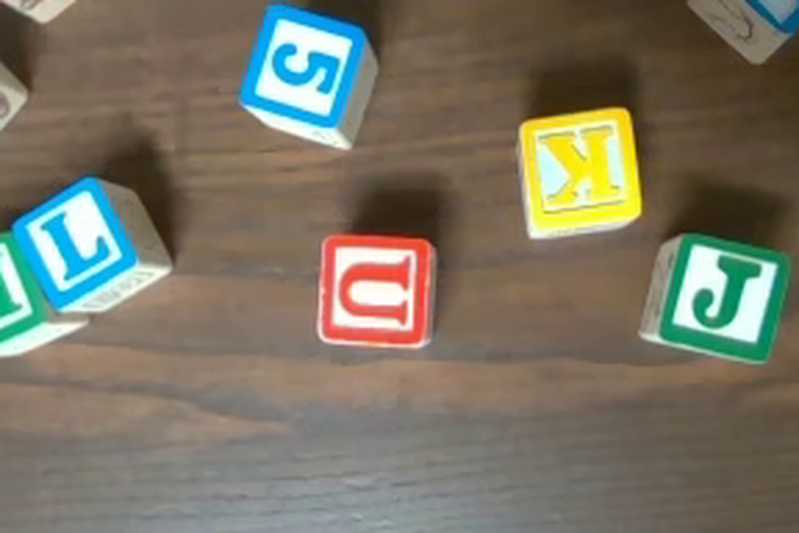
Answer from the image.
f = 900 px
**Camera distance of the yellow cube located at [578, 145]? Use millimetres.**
244 mm

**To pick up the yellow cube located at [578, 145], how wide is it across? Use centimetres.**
3.1 cm

